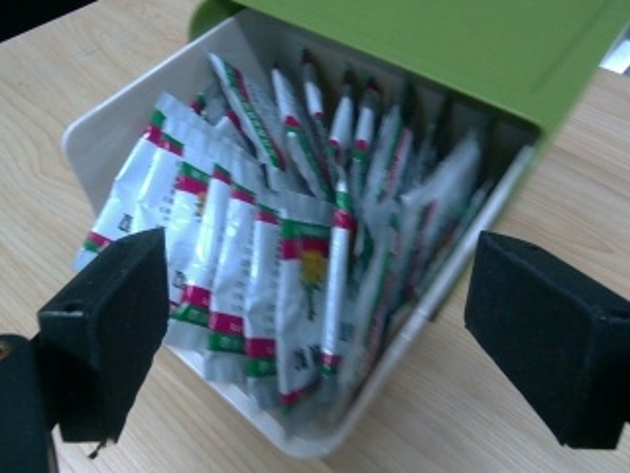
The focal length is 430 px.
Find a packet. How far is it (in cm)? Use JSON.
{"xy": [225, 347], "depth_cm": 15.4}
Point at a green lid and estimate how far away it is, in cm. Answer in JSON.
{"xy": [514, 52], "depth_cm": 15.1}
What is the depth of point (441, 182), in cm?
14.2
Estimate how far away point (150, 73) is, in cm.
17.4
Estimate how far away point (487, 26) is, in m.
0.16
